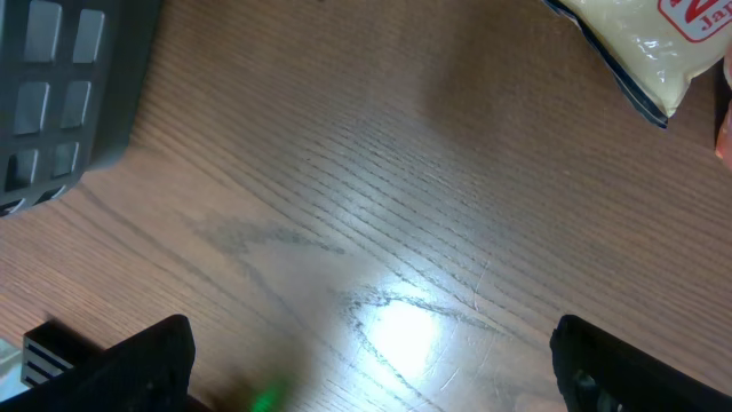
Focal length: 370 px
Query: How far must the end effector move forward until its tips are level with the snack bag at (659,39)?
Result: 7.2 cm
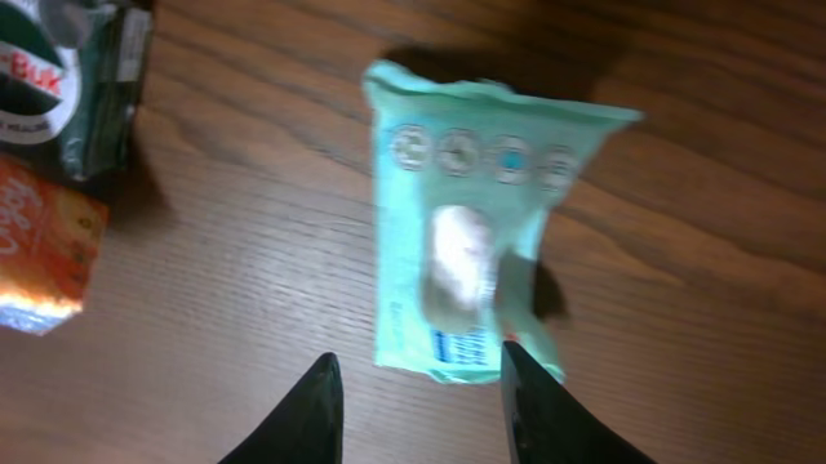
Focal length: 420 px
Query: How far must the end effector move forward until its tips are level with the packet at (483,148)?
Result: 5.9 cm
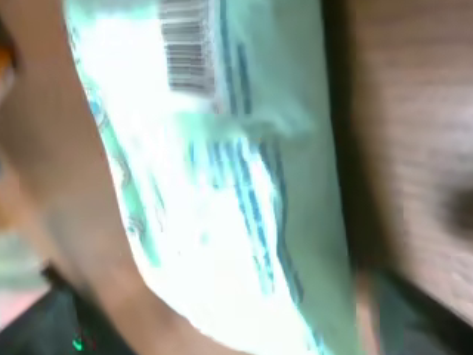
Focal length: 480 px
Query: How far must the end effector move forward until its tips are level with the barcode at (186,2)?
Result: 2.1 cm
